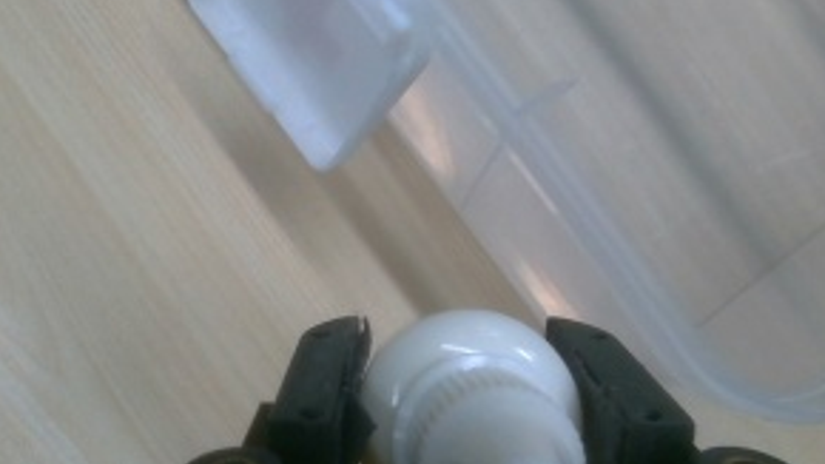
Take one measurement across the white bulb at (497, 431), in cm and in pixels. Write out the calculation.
Physical size ~ 2.8 cm
Edge pixels: (371, 431), (581, 431)
Size in the image = 581 - 371 = 210 px
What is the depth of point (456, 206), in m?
0.231
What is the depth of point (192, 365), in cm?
22.3
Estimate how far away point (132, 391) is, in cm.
22.1
